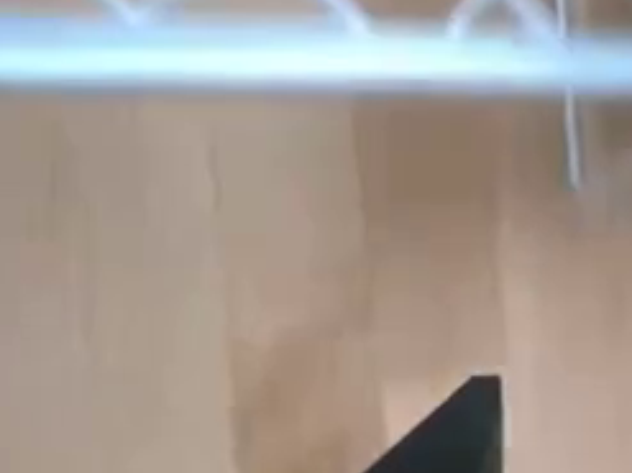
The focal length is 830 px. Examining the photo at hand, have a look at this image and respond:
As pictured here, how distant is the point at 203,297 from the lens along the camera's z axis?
0.865ft

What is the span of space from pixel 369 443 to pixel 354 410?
0.038ft

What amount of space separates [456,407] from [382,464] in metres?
0.015

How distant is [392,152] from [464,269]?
0.045 m

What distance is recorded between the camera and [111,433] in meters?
0.255

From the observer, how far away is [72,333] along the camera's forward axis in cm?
25.8

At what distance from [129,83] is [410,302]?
159 mm

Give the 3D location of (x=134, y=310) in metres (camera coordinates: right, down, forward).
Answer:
(-0.051, 0.022, 0.261)

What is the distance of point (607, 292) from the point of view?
281 mm

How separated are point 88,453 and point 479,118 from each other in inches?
6.30

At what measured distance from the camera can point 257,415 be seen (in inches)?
10.27

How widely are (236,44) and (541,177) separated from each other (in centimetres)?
17.6

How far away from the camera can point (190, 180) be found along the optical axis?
0.268 meters

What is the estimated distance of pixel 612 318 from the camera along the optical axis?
28.0 centimetres

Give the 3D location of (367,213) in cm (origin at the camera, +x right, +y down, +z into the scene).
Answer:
(1.7, -0.7, 27.4)

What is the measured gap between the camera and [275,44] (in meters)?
0.132

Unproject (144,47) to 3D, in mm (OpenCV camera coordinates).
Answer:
(-23, -26, 128)

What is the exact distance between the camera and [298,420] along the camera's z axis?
262 millimetres
